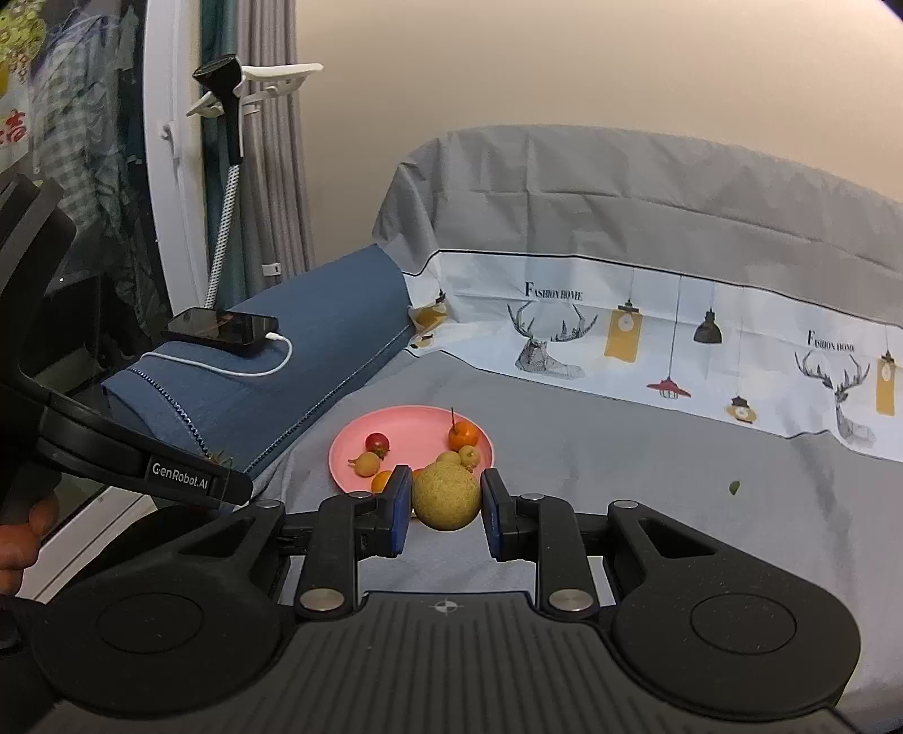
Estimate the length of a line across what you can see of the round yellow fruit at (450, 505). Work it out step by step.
Actual size ≈ 2.3 cm
Edges: (430, 464), (462, 528)
Size in pixels = sqrt((462 - 430)^2 + (528 - 464)^2) = 72 px
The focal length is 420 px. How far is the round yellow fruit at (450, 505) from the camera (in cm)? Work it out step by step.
Distance = focal length * actual size / size in pixels = 420 * 2.3 / 72 = 13.4 cm
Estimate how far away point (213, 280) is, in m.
0.831
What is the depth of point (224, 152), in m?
0.810
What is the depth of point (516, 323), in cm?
84.3
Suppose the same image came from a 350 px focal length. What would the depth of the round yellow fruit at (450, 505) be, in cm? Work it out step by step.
Distance = focal length * actual size / size in pixels = 350 * 2.3 / 72 = 11.2 cm
